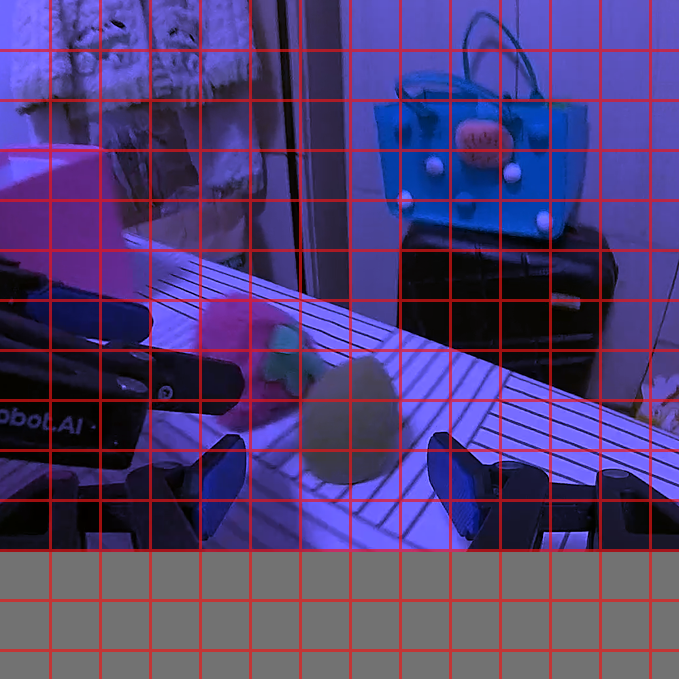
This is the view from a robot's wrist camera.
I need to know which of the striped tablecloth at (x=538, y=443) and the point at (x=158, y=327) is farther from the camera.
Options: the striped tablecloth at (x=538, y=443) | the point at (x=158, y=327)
the point at (x=158, y=327)
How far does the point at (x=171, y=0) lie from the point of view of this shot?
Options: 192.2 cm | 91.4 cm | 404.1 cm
91.4 cm
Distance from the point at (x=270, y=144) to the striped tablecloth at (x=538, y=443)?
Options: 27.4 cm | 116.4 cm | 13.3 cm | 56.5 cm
116.4 cm
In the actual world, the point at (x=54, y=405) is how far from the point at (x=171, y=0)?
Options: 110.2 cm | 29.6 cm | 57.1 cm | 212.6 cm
110.2 cm
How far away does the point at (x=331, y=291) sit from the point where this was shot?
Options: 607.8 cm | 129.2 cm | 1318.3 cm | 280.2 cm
129.2 cm
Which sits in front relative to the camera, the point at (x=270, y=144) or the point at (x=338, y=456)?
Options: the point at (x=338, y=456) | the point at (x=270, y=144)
the point at (x=338, y=456)
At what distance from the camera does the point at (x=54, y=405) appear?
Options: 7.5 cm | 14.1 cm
7.5 cm
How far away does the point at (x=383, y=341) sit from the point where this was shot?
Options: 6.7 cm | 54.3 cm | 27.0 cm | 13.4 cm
27.0 cm
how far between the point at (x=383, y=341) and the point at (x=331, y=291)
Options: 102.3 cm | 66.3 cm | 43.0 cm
102.3 cm
